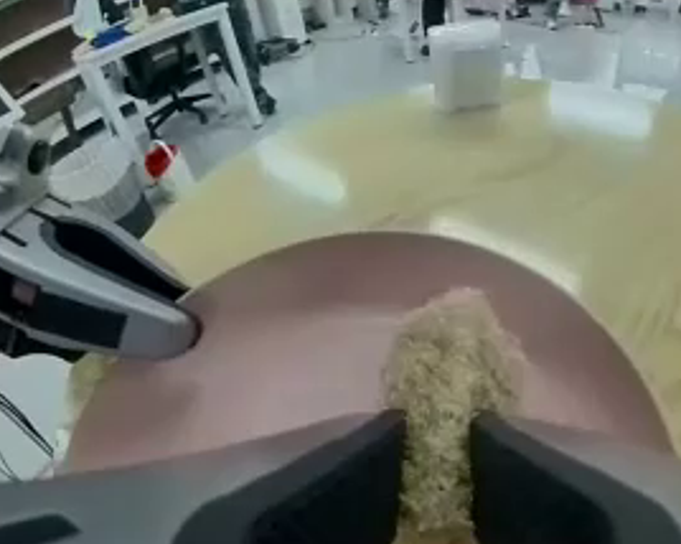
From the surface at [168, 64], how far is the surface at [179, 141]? about 52.0 centimetres
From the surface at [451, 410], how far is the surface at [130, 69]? about 294.0 centimetres
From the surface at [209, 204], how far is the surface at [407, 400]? about 28.6 centimetres
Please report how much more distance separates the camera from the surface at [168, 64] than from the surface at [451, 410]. about 226.1 centimetres
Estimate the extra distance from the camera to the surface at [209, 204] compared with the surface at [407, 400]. about 23.2 centimetres
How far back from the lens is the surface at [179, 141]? about 256.2 centimetres
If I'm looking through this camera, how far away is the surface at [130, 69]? about 228.3 centimetres
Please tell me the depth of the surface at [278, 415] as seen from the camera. about 19.5 centimetres
